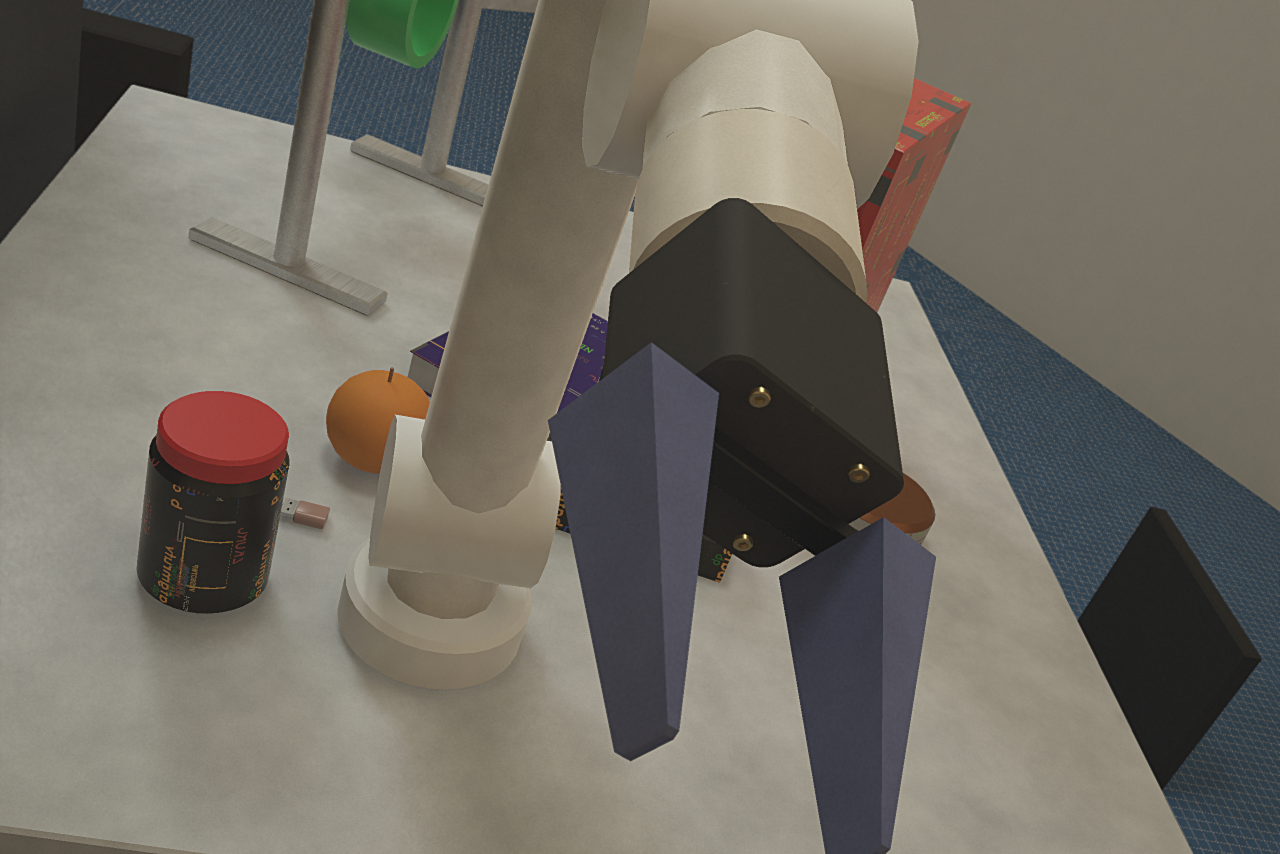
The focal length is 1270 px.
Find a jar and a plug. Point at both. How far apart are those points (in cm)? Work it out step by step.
Jar: pixel (212, 501), depth ≈ 64.2 cm
Plug: pixel (305, 513), depth ≈ 76.9 cm
Difference across the image ≈ 2.0 cm
Depth difference = 76.9 - 64.2 = 12.7 cm
Distance = √(difference across the image² + depth difference²) = √(2.0² + 12.7²) = 12.9 cm
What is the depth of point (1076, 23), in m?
3.396
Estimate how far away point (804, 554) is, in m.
0.902
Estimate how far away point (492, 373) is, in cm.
58.9
